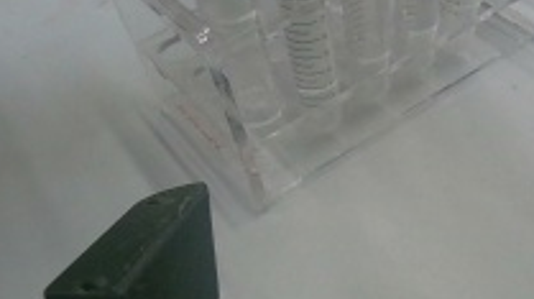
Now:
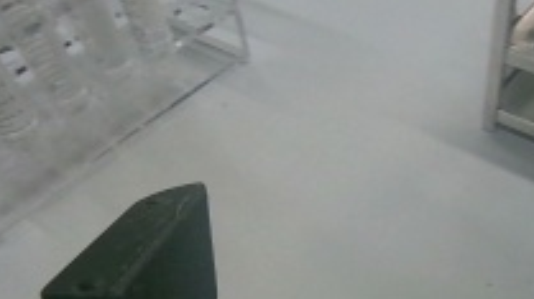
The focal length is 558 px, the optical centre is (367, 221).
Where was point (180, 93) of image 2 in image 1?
[467, 67]
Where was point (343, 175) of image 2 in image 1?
out of view
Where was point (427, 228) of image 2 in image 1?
out of view
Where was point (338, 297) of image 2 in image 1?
out of view
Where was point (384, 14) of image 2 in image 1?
out of view
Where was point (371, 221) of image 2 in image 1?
out of view
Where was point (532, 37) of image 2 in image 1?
out of view
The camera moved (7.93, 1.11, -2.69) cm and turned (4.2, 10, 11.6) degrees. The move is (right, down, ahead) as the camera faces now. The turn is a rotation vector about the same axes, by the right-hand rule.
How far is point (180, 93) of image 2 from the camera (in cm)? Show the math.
Same point in image 1: (467, 67)
Lens distortion: small
Without the rotation = (467, 67) rotated by (-4.2, -10, -11.6) degrees = (340, 105)
Disparity in x = 340 - 180 = 160 px
Pixels from centre = 340 - 367 = -27 px
Depth = (focal length * move right - pixels from centre * move ahead) / disparity = (558 * 7.93 - (-27) * (-2.69)) / 160 = (4424.94 - 72.63) / 160 = 4352.31 / 160 = 27.2 cm
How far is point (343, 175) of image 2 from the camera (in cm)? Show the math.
Same point in image 1: out of view, so can't triangulate
Depth by eye ~ 23.6 cm
